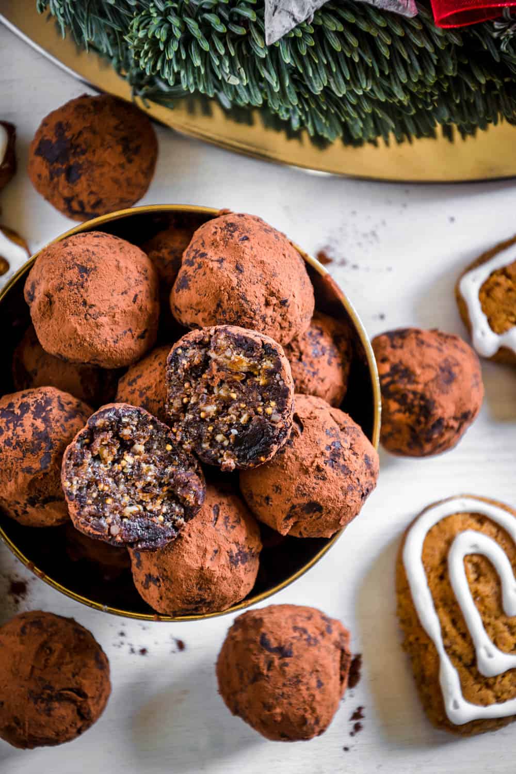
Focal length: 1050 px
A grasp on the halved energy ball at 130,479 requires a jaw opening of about 3.0 centimeters.
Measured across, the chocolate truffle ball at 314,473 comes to 2.9 centimeters.
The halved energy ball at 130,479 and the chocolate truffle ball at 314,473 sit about 3.9 centimeters from each other.
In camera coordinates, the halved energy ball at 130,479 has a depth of 22.2 centimeters.
